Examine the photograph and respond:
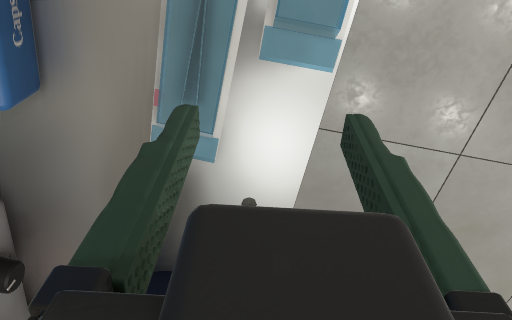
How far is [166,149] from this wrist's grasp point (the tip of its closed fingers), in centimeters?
5.8

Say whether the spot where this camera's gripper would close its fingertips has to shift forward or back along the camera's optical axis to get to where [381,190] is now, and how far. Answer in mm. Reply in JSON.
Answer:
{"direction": "back", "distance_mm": 55}

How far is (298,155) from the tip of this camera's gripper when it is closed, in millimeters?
157

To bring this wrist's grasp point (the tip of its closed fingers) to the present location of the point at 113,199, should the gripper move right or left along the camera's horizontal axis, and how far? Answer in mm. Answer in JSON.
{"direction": "left", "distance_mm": 48}

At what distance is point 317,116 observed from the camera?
301 mm

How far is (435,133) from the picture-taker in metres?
1.256

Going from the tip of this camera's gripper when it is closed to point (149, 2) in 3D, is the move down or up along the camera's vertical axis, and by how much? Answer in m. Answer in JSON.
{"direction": "up", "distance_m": 0.097}

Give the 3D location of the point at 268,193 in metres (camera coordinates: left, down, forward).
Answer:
(-0.012, 0.032, 0.344)

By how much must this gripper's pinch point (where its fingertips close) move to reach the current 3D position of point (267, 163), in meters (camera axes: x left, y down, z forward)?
(-0.003, 0.019, 0.159)

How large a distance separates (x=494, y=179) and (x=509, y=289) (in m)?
0.678

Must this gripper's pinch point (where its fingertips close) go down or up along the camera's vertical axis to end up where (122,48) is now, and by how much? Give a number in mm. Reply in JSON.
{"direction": "up", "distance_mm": 70}

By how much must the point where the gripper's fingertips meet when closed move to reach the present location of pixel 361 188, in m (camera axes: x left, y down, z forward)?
(-0.032, 0.027, -0.036)

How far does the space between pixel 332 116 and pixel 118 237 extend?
1.195m

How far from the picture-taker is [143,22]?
265 mm

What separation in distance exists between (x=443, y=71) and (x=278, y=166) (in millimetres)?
1038

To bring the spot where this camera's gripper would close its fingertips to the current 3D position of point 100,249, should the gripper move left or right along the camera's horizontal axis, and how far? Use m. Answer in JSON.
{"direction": "left", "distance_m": 0.044}

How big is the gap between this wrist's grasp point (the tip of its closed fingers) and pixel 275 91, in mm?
129

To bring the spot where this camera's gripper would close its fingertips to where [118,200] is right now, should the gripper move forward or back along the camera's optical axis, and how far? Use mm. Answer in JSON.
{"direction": "back", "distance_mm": 67}

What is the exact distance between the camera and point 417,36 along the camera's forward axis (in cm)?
108.7

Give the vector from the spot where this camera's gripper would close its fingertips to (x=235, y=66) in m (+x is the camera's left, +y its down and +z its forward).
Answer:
(0.023, -0.057, 0.113)
